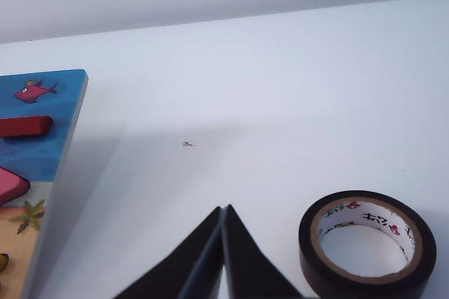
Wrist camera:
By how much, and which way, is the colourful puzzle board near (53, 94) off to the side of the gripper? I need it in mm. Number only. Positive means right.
-124

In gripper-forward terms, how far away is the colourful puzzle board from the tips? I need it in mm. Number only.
127

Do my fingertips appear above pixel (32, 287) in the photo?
yes

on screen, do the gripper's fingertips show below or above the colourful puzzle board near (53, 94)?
below

